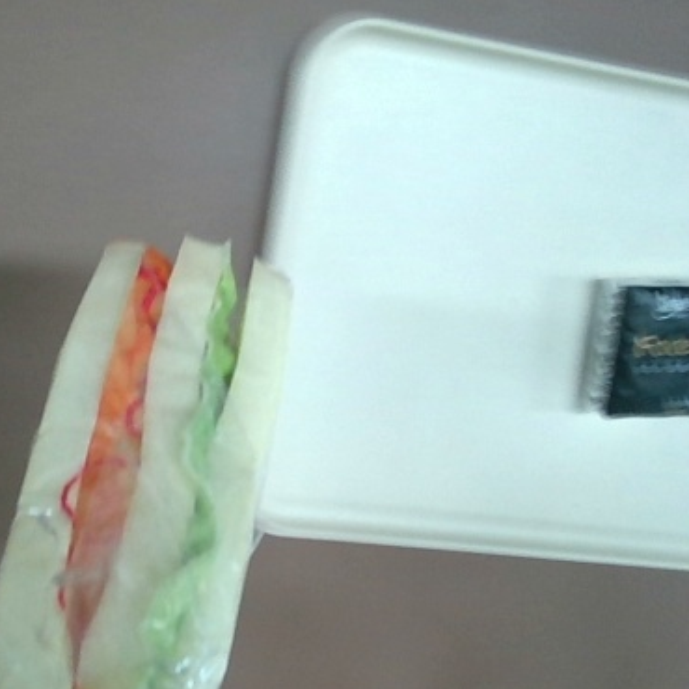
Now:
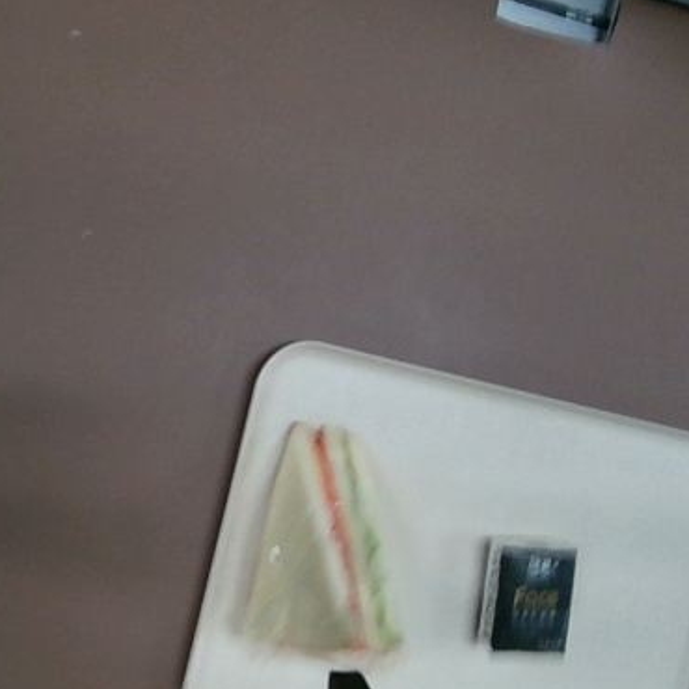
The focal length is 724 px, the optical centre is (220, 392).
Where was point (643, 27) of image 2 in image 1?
out of view
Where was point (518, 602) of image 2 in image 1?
[640, 356]
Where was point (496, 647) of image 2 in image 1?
[611, 412]
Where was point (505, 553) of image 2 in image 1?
[626, 297]
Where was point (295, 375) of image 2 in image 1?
[349, 73]
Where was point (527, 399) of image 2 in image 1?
[663, 84]
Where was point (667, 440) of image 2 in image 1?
out of view
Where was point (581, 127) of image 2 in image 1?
out of view
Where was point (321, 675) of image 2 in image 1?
[396, 458]
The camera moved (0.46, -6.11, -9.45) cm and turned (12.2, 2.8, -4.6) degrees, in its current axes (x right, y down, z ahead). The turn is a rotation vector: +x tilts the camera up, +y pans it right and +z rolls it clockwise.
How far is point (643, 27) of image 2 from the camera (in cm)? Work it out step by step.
Same point in image 1: out of view, so can't triangulate
Depth by eye ~ 48.5 cm
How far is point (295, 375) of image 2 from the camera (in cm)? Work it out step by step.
Same point in image 1: (349, 73)
Lens distortion: small
Without the rotation = (349, 73) rotated by (-12.2, -2.8, 4.6) degrees = (323, 254)
Shift in y = 254 - 375 = -121 px
Pixels from centre = 254 - 392 = -138 px
Depth = (focal length * move down - pixels from centre * move ahead) / shift = (724 * (-6.11) - (-138) * (-9.45)) / (-121) = (-4423.64 - 1304.1) / (-121) = -5727.74 / (-121) = 47.3 cm
